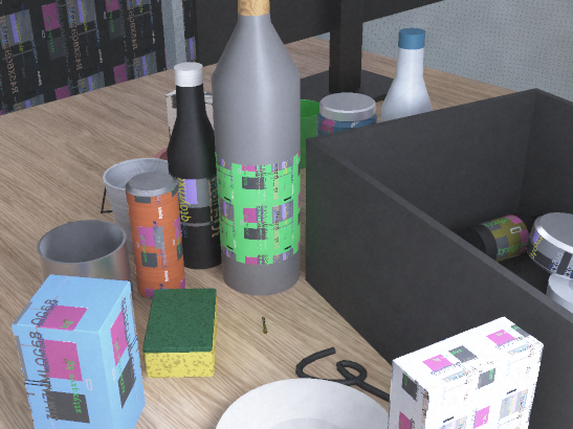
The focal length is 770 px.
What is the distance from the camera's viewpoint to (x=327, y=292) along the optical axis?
816 mm

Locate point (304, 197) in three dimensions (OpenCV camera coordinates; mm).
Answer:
(24, -23, 1037)

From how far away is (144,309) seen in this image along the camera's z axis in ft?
2.66

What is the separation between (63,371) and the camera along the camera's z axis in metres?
0.58

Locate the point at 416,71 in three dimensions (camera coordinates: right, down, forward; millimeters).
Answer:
(150, -166, 903)

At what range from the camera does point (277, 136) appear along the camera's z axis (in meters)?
0.75

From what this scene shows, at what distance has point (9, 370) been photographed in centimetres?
72.0

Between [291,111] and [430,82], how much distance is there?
2.476 ft

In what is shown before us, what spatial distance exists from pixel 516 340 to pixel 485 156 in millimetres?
436

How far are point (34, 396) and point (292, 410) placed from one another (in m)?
0.22

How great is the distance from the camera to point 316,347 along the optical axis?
0.75 meters

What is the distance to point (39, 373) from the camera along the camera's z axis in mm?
586

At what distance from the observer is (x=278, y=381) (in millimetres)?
679

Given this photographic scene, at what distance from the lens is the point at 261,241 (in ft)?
2.62

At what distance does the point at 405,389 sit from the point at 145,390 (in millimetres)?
306

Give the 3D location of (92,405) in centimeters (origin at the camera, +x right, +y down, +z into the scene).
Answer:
(-15.2, 15.0, 59.3)
